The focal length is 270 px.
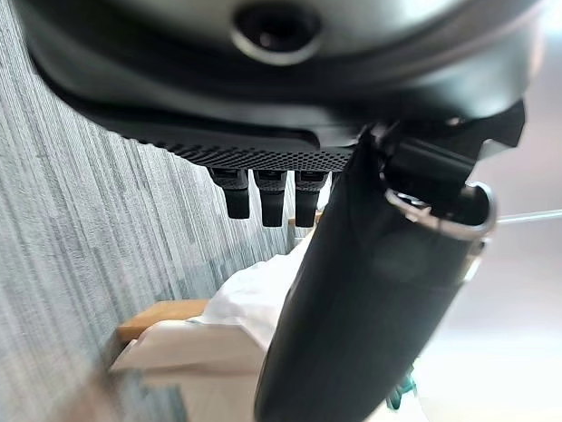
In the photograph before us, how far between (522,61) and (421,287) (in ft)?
0.212

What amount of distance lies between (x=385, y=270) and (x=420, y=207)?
20mm

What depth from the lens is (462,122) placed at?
72 mm

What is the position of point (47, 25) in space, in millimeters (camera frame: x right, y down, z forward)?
(-60, -48, 75)

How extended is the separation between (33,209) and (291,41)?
2.588 ft

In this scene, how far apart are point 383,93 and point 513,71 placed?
0.113 ft

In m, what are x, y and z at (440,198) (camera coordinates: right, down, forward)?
(0.044, -0.004, 0.074)

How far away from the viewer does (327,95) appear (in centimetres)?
7.2

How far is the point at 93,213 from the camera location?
0.752 m

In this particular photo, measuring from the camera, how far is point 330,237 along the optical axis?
7.8 centimetres

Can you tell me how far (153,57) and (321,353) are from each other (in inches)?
3.64

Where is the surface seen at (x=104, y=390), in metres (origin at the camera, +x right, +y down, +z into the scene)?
(-0.447, 0.456, 0.708)

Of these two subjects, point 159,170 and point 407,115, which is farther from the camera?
point 159,170

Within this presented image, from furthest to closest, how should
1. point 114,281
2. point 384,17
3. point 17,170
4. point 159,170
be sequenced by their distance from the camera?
point 159,170 → point 114,281 → point 17,170 → point 384,17

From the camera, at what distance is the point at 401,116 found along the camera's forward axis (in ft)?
0.236

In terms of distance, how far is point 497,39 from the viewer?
0.066 metres

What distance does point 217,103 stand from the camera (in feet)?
0.248

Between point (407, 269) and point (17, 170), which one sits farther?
point (17, 170)

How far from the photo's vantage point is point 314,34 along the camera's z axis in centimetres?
6.8

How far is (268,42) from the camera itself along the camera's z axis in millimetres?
71

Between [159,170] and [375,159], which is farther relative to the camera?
[159,170]

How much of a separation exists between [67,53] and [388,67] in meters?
0.083

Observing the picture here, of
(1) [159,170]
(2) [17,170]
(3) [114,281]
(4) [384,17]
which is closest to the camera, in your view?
(4) [384,17]
